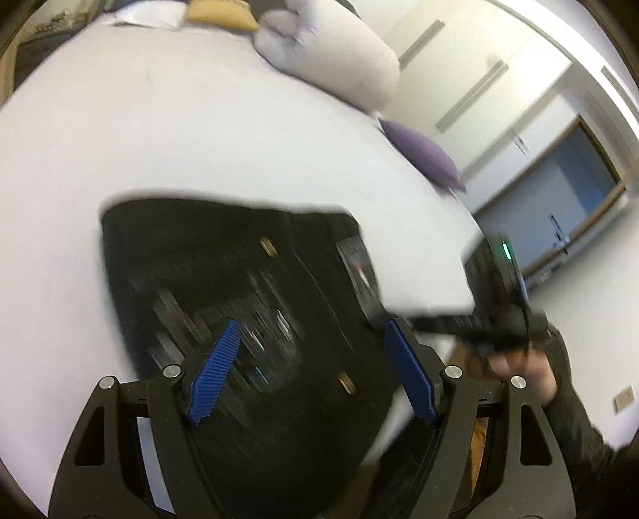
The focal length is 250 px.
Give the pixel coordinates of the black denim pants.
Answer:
[248,288]

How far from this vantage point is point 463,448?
0.142 ft

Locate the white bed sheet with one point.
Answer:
(180, 132)
